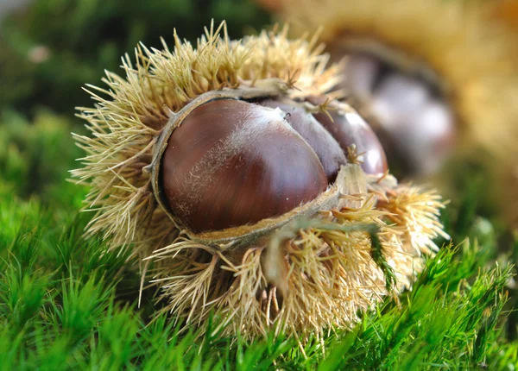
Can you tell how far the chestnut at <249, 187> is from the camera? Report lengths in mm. 129 mm.
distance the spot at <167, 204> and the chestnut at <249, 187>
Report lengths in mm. 19 mm.
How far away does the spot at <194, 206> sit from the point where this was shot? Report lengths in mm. 132 mm.
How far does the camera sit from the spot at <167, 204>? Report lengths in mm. 140 mm.
